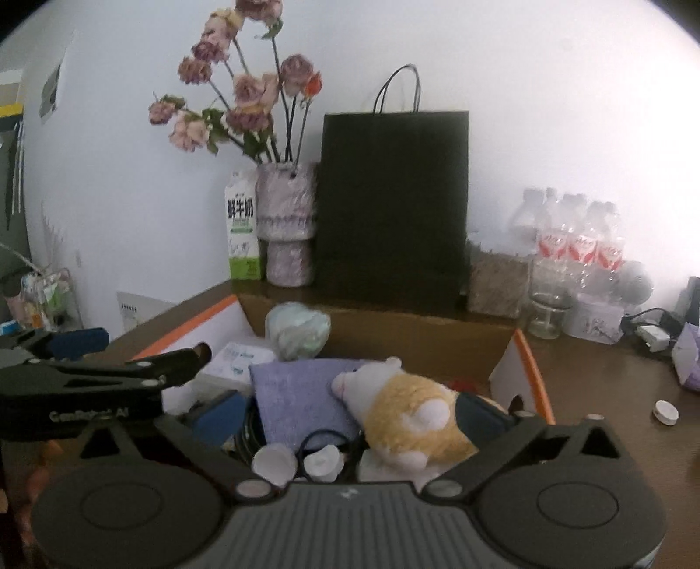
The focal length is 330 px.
Check if the surface at <86, 309> is closer to camera than the surface at <565, 83>.
=> no
Could you estimate how far the surface at <573, 208> is from the camera? In inches, please.
=> 18.0
What distance separates the surface at <339, 291> from the camera? In inches, please.
=> 23.1
